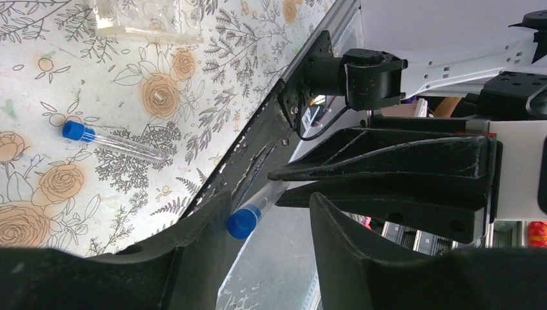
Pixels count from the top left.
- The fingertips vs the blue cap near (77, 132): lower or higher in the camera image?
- In the camera image, the fingertips appear lower than the blue cap near (77, 132).
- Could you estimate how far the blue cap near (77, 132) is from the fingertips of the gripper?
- Around 5.9 in to the blue cap near (77, 132).
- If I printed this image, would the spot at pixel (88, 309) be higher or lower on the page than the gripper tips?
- In the image, the spot at pixel (88, 309) appears lower than the gripper tips.
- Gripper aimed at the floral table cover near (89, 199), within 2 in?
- No
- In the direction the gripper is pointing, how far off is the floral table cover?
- I'd say 1.3 in.
